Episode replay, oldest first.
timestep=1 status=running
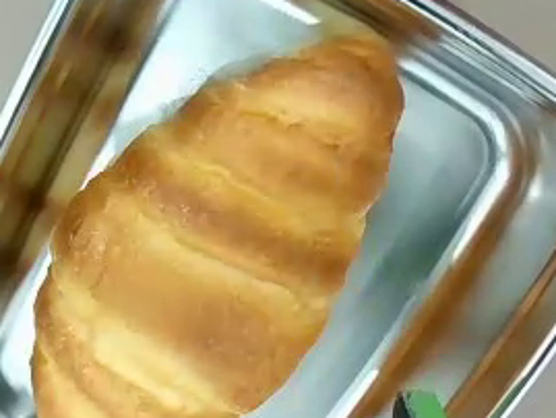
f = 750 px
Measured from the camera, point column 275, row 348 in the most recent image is 6.9 in away.
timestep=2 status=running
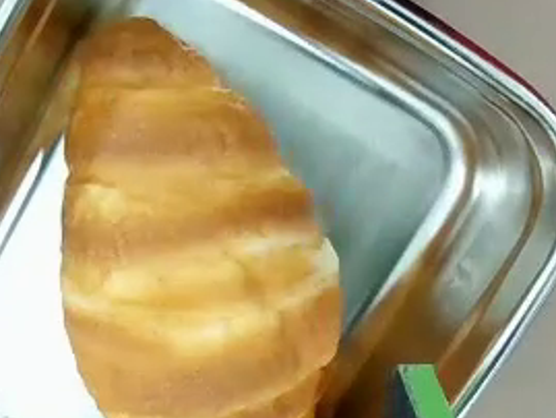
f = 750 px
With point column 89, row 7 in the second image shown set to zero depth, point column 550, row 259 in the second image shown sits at -1.0 in.
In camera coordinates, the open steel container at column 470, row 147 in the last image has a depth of 7.7 in.
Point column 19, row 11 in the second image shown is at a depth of 5.4 in.
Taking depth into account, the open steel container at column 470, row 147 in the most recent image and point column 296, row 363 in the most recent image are 2.9 in apart.
